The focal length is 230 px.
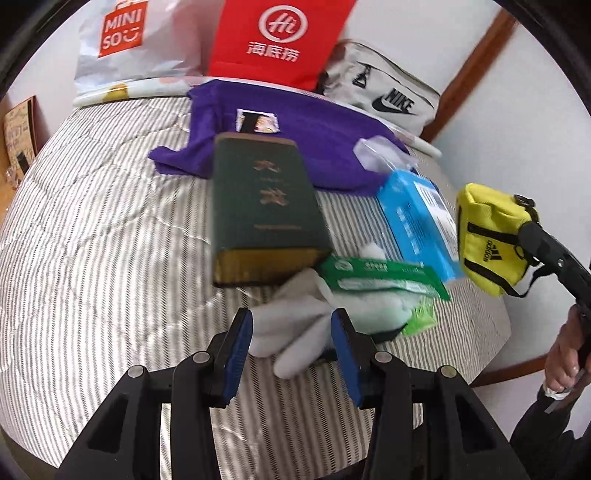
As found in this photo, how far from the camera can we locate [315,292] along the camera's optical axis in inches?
6.32

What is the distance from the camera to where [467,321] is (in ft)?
0.875

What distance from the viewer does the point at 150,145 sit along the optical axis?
21.8 cm

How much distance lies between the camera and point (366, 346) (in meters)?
0.082

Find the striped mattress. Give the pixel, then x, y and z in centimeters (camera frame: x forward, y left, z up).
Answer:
(111, 229), at (15.9, 16.6, 2.5)

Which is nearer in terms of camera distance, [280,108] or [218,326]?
[218,326]

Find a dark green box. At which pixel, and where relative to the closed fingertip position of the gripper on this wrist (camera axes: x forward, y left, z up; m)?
(266,211), offset (0.013, 0.016, 0.064)

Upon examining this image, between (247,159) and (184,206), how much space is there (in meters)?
0.082

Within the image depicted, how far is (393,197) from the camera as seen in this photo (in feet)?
0.879

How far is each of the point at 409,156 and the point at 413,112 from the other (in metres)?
0.229

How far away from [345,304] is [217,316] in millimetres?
95

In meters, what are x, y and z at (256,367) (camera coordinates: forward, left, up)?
(0.156, 0.026, -0.084)

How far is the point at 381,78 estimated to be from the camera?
363 mm

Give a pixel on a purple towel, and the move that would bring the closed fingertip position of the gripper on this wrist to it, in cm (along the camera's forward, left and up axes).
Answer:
[314, 137], offset (19.1, -3.6, 22.3)

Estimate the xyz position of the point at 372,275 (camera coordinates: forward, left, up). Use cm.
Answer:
(17.9, -6.6, -1.6)

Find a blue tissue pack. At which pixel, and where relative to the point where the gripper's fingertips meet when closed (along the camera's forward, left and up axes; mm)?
[417,222], offset (103, -147, 75)

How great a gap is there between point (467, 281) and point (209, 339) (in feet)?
1.323

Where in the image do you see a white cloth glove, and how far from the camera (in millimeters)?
(292, 329), 157 millimeters

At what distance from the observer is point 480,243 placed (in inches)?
5.14

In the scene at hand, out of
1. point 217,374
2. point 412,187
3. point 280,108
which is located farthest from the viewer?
point 280,108

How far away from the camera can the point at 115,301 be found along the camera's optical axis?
0.447 feet

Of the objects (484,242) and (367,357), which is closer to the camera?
(367,357)

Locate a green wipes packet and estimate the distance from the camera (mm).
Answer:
(381, 277), 179 mm
